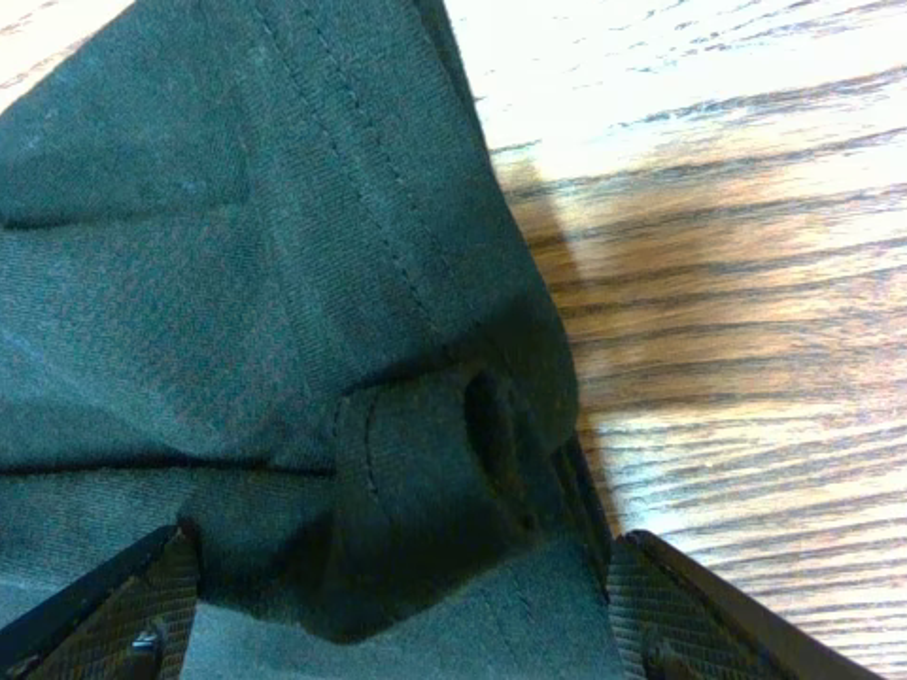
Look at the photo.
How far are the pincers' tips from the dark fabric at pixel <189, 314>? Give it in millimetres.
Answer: About 63 mm.
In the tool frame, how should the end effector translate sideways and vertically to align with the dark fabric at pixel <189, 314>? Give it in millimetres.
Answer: Left: 42 mm, up: 25 mm.
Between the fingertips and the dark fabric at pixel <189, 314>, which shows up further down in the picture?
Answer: The fingertips.
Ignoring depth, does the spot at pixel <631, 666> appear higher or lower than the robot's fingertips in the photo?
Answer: Lower.
